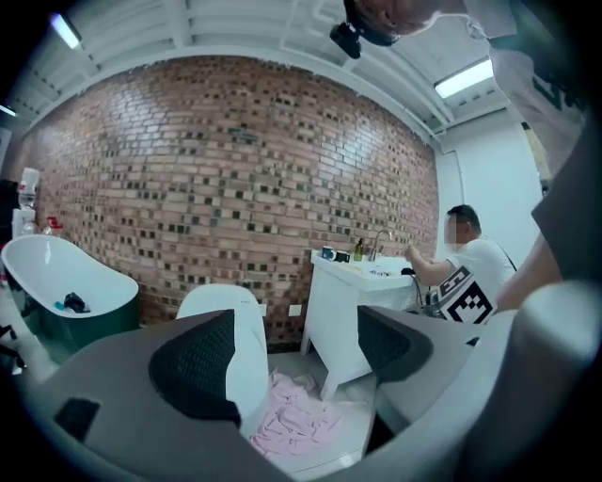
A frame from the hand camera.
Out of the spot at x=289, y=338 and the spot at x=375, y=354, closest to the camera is the spot at x=375, y=354.
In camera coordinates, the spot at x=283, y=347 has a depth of 97 cm.
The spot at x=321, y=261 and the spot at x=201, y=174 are 90 cm apart.
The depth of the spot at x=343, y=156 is 100 cm.
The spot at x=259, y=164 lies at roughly 83 cm from the camera.
